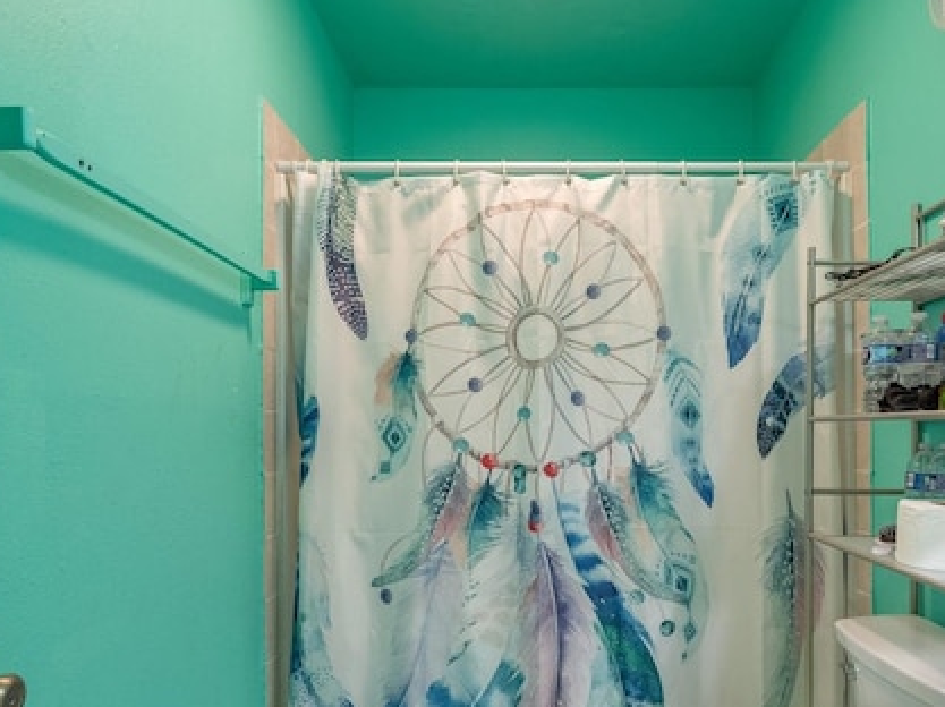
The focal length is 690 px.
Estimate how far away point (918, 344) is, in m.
1.123
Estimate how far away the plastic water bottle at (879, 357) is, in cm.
119.0
